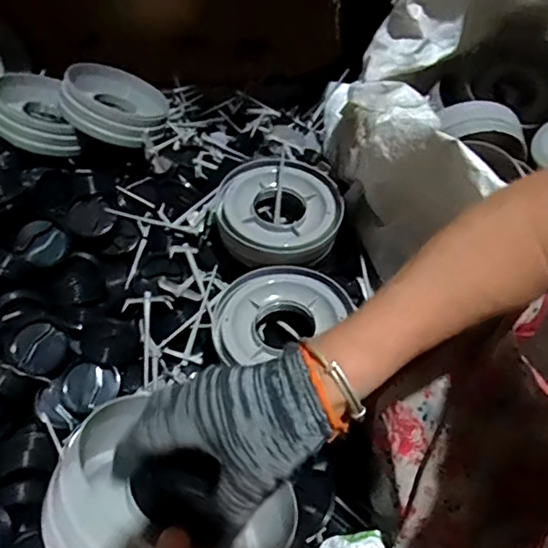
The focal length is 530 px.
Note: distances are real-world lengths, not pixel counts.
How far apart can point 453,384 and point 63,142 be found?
0.663 meters

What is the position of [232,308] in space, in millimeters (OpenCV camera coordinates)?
(-48, 40, 616)

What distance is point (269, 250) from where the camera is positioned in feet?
2.149

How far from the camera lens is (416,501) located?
474mm

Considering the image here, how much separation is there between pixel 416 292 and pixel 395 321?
0.021 metres

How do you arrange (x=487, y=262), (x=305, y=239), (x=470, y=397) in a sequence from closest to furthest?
(x=487, y=262) → (x=470, y=397) → (x=305, y=239)

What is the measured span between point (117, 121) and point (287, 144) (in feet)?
0.894

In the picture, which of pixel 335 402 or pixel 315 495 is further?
pixel 315 495

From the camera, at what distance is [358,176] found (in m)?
0.662

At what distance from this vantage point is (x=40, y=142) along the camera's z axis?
798 millimetres

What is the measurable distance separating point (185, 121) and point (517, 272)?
78.1cm

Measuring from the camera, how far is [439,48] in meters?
0.761

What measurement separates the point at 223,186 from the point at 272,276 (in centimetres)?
15.2

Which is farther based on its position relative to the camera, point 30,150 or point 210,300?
point 30,150

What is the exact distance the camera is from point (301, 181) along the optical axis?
728 mm

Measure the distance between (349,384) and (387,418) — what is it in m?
0.183

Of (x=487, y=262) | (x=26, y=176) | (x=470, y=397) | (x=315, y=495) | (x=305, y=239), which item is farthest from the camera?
(x=26, y=176)

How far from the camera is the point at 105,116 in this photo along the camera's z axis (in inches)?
31.33

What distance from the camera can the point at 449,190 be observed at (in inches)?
21.91

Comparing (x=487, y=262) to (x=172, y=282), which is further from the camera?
(x=172, y=282)

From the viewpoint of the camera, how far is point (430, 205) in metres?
0.588

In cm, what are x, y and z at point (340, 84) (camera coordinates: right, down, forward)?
(11.9, -33.6, 94.8)

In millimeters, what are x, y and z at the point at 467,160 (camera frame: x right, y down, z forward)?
(185, -108, 511)
